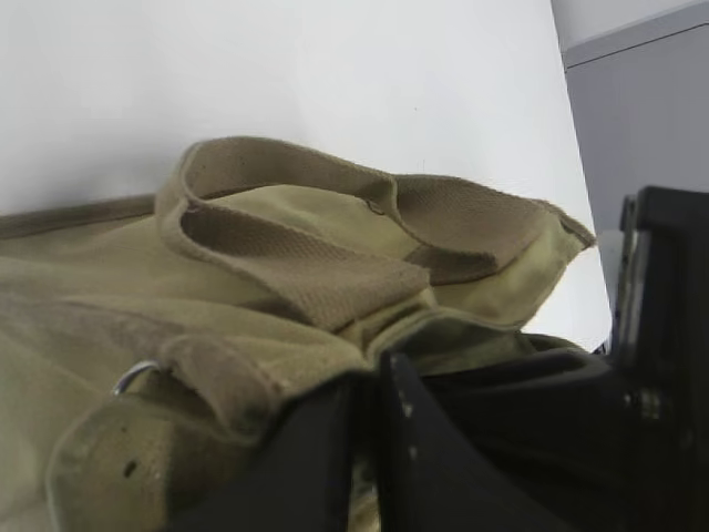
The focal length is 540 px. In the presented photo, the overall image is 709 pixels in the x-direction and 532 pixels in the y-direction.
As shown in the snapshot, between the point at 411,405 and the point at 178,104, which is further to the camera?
the point at 178,104

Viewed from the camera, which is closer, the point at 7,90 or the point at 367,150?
the point at 7,90

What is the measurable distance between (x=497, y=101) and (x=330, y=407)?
1.806 feet

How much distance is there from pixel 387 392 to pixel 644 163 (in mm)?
1078

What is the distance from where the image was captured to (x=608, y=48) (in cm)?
99.4

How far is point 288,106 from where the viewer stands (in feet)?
1.28

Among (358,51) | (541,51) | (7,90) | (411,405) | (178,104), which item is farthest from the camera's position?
(541,51)

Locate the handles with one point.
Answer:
[322,278]

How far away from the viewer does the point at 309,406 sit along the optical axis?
92mm

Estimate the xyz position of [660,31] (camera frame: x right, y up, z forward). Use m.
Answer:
(0.520, 0.367, 0.934)

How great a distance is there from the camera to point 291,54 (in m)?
0.40

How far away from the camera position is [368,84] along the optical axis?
17.66 inches

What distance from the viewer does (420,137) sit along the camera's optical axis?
1.611ft

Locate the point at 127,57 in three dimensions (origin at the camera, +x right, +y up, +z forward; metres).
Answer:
(-0.129, 0.108, 0.312)

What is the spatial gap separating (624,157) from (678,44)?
209 millimetres

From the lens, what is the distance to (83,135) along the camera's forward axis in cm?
29.3

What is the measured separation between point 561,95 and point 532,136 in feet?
0.32

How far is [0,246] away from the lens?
0.853 ft
